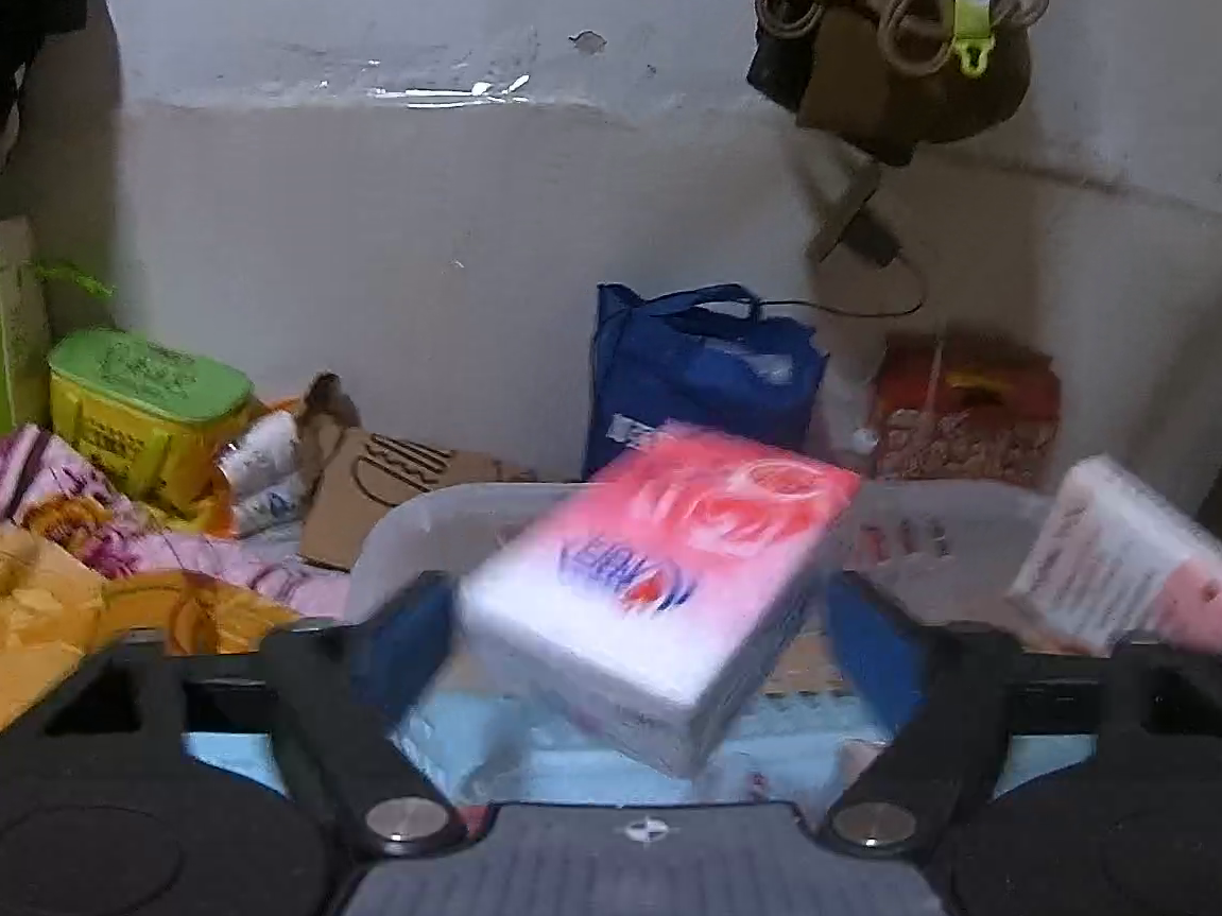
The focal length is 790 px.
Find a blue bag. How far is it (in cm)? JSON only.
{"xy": [693, 373], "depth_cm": 82.1}
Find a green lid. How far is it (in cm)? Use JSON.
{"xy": [145, 397], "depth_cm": 80.6}
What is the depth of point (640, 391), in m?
0.85
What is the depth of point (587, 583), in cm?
12.9
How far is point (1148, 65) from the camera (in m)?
0.80
